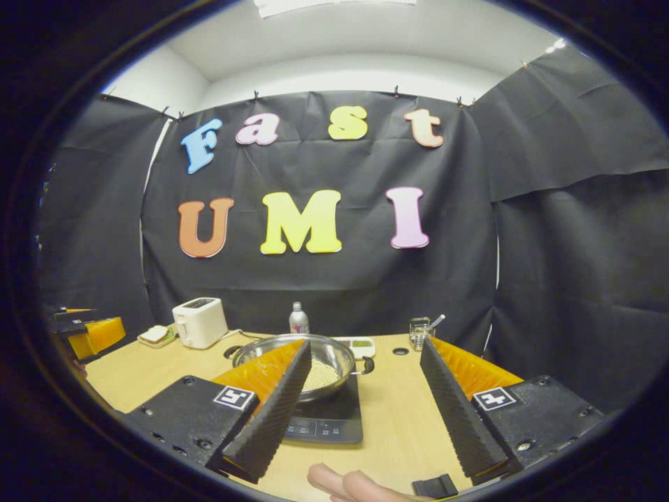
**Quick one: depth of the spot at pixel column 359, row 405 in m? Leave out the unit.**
0.368

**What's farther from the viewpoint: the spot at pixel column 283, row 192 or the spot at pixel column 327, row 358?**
spot at pixel column 283, row 192

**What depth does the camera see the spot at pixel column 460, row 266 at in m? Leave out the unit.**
0.894

